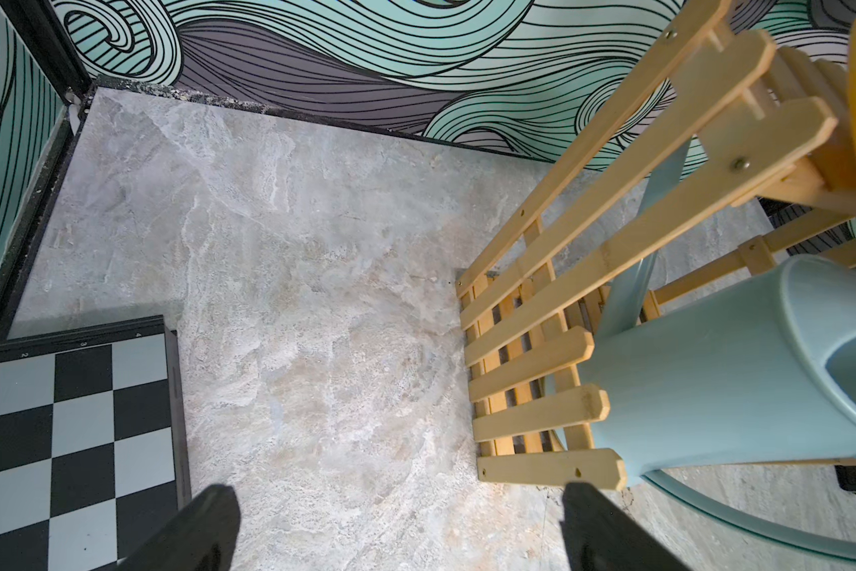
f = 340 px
**Question:** Relative to the gripper, how far over to the left or right is the large pale blue-grey can near (707,377)?
**Answer:** Around 204 millimeters right.

**Question:** What depth does the camera see the large pale blue-grey can near (707,377) at?
**Answer:** Close to 224 millimeters.

